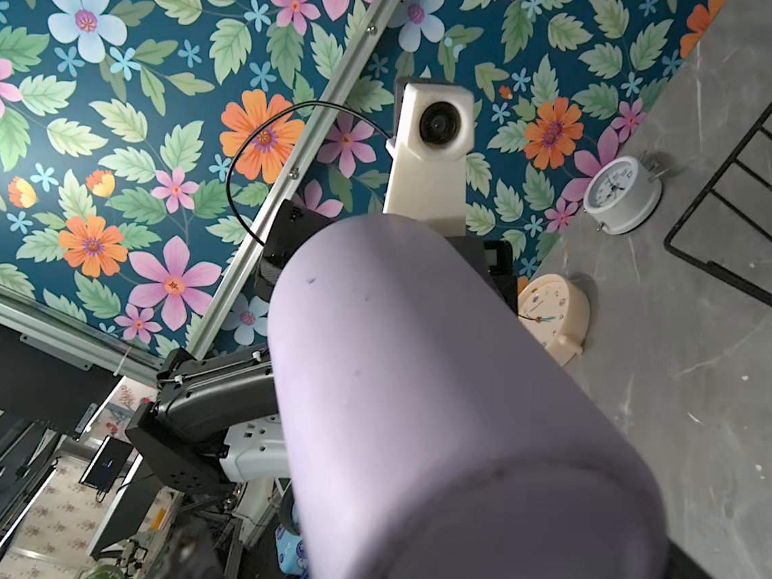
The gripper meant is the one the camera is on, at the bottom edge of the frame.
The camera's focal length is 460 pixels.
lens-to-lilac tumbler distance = 6.4cm
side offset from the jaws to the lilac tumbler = right by 0.8cm
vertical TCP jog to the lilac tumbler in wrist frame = up by 3.5cm
